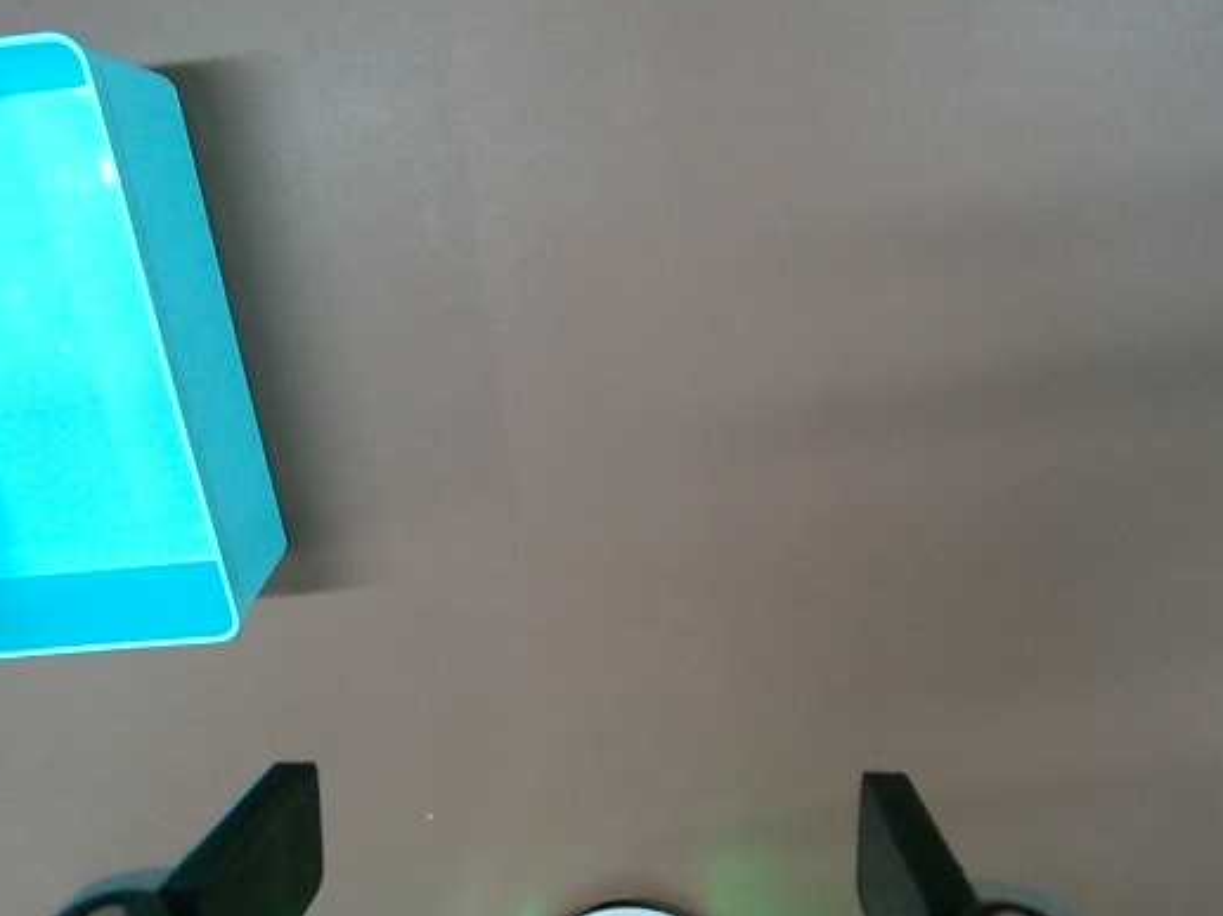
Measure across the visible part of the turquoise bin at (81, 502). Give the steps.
Real size: about 32.9 cm
Opposite edges: (83, 46), (83, 649)
Size in the image = 649 - 46 = 603 px
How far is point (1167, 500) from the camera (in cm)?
59.2
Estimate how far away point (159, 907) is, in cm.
11.1
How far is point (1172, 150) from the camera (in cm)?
52.2
